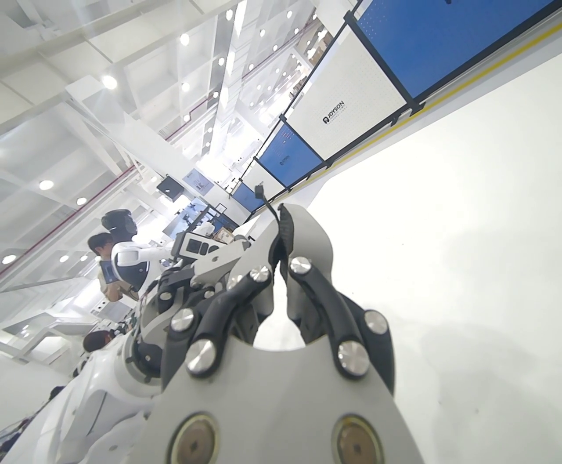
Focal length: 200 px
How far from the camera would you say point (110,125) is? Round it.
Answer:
About 10 ft.
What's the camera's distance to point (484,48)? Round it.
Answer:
About 5 ft.
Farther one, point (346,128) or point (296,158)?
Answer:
Point (296,158).
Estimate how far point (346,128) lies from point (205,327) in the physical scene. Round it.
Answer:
About 9 ft.
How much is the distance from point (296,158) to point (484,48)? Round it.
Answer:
About 7 ft.
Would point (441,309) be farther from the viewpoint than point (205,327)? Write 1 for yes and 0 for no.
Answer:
1
